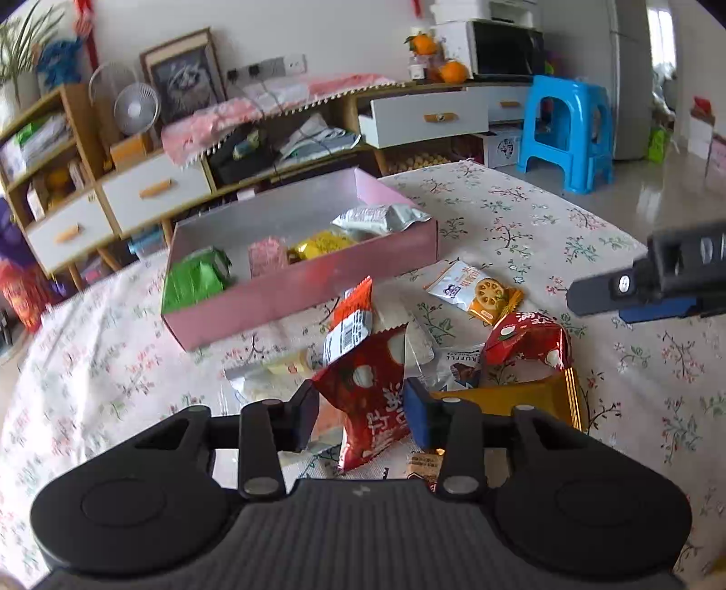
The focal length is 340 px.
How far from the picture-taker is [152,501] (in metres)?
0.047

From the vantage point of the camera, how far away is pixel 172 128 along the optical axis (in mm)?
866

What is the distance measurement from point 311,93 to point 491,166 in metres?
0.798

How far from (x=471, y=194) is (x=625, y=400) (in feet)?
1.068

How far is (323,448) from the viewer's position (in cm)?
17.7

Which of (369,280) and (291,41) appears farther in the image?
(291,41)

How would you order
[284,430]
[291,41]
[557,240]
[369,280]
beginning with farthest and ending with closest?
[291,41] > [557,240] > [369,280] > [284,430]

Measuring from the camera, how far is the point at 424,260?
301 millimetres

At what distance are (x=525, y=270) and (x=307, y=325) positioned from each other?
0.648 feet

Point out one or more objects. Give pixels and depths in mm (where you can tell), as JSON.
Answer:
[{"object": "crumpled red foil packet", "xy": [527, 338], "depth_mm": 188}, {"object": "table", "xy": [522, 218], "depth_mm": 350}, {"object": "pink box", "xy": [300, 291], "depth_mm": 268}, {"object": "green packet", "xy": [195, 279], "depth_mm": 234}, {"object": "gold packet", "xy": [522, 400]}]

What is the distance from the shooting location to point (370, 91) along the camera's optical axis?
38.00 inches

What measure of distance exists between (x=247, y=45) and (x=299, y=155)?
1.778ft

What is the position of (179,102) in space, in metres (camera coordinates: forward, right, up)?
(0.937, -0.659, 0.755)

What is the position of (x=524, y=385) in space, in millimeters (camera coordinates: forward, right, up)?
(173, 94, -44)

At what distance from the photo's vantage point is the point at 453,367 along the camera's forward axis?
198mm

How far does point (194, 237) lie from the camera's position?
0.377 metres

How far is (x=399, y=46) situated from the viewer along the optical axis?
109.4cm
